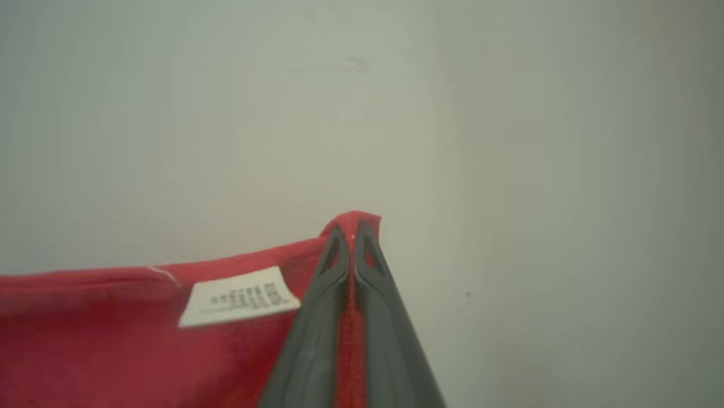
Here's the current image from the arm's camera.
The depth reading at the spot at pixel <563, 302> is 40.7 centimeters.
